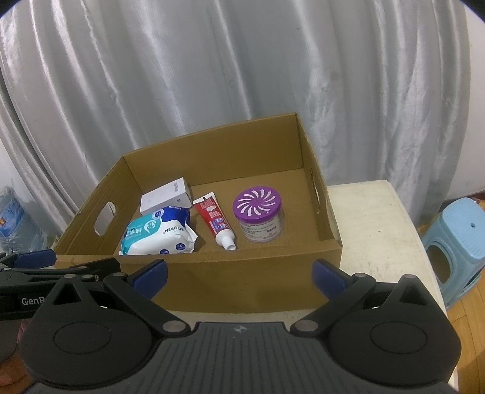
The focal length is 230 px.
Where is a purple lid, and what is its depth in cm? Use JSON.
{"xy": [258, 204], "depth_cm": 26.1}
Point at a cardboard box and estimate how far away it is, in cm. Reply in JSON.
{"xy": [253, 163], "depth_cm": 38.1}
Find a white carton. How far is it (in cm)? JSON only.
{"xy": [175, 195], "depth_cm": 37.1}
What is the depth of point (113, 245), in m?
0.331
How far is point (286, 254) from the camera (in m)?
0.151
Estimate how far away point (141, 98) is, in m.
0.467
